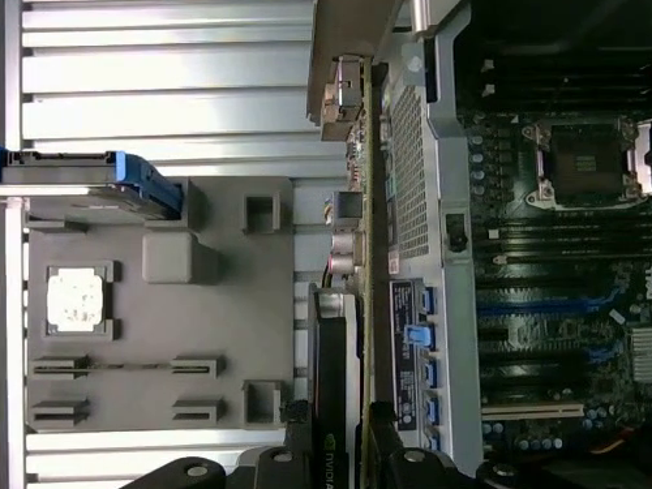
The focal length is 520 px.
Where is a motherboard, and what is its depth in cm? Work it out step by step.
Position in the image: (600, 168)
Endpoints: (594, 60), (601, 450)
Size in pixels = √((601 − 594)² + (450 − 60)²) = 390 px
Real size ≈ 31.3 cm
Distance from the camera = focal length × real size / size in pixels = 520 × 31.3 / 390 = 41.7 cm
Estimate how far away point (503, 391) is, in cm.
41.0
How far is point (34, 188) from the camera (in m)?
0.28
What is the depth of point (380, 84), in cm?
41.7
